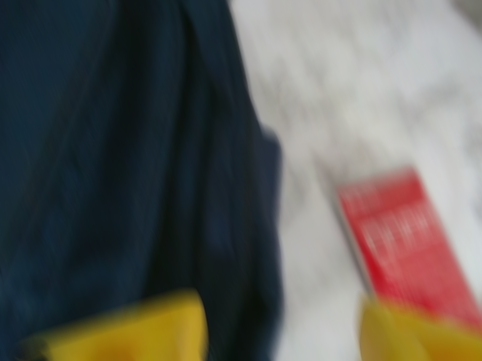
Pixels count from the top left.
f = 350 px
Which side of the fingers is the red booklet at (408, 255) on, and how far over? Best guess: 8.3 cm to the right.
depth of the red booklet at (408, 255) Maybe 22.9 cm.
